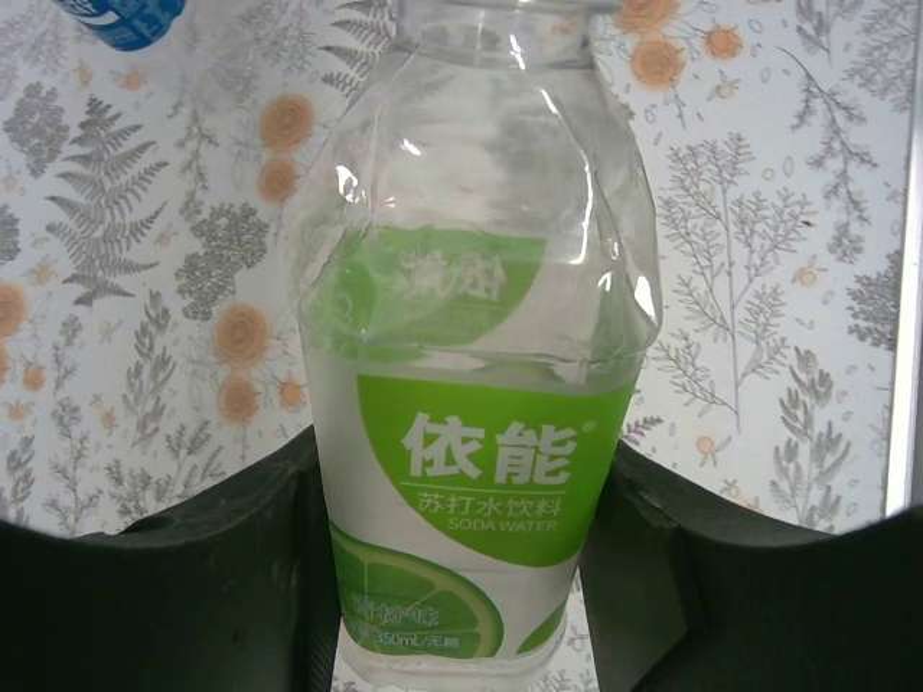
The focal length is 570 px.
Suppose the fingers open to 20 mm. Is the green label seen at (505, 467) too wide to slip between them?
yep
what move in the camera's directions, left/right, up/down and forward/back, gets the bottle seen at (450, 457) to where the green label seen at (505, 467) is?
right 9 mm / down 2 mm / forward 1 mm
